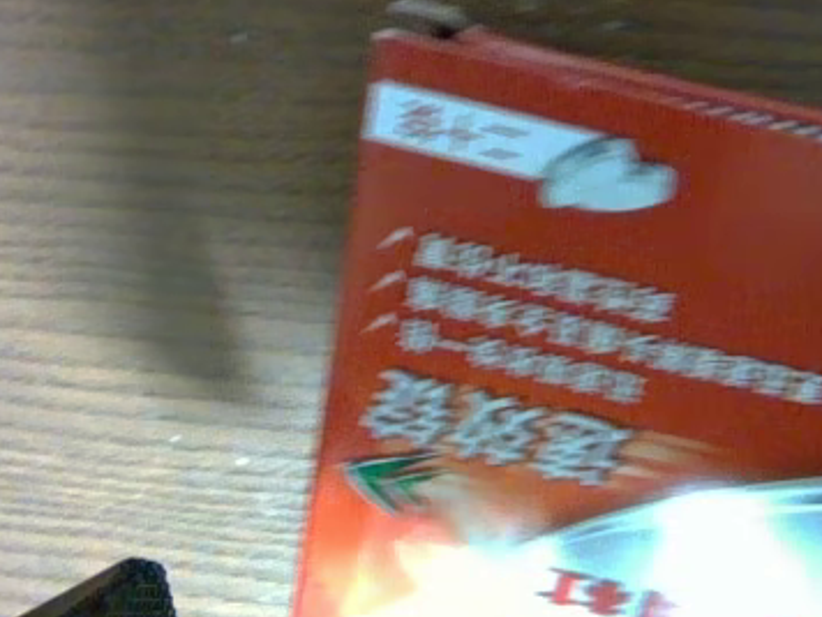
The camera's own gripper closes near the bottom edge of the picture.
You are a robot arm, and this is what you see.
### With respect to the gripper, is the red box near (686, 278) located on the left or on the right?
Right

